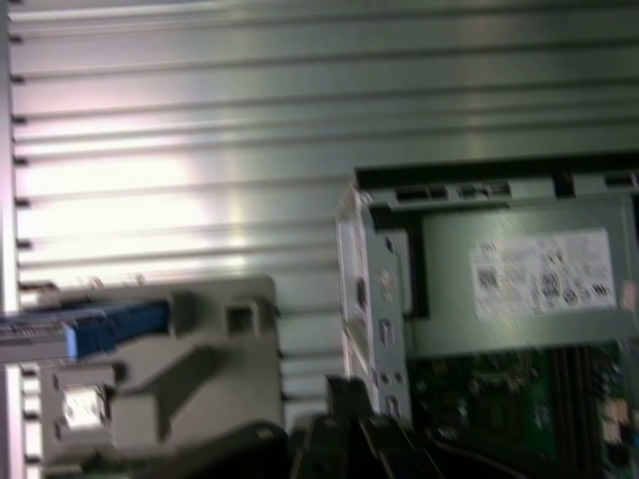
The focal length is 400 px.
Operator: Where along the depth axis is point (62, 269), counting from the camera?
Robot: 369 millimetres
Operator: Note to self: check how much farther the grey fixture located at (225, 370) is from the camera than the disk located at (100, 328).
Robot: 139 millimetres
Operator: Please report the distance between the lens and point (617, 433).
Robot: 345 millimetres
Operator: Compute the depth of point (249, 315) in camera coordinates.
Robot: 352 millimetres
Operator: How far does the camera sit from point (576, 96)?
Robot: 385 millimetres
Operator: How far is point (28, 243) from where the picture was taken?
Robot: 370 millimetres
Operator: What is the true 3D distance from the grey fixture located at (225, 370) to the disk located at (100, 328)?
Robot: 159 millimetres
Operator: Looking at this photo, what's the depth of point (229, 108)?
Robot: 378 millimetres
